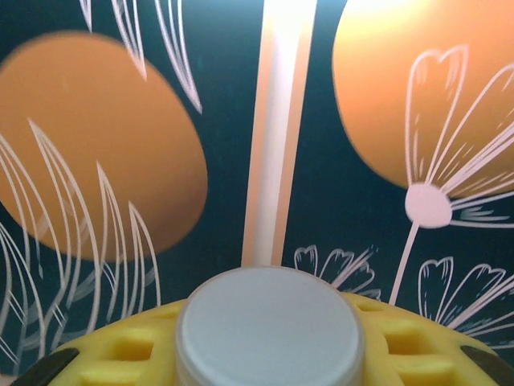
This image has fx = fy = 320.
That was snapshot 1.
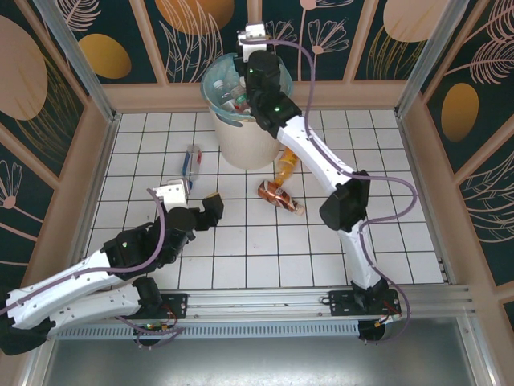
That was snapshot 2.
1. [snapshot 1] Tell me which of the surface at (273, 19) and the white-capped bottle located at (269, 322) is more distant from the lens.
The surface at (273, 19)
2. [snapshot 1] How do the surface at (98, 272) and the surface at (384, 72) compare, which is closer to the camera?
The surface at (384, 72)
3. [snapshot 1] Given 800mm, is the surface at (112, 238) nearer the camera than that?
Yep
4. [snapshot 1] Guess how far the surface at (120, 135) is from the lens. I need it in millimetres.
About 304mm
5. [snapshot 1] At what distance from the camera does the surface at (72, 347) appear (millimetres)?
About 67mm
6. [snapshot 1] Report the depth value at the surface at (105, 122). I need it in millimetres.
About 300mm
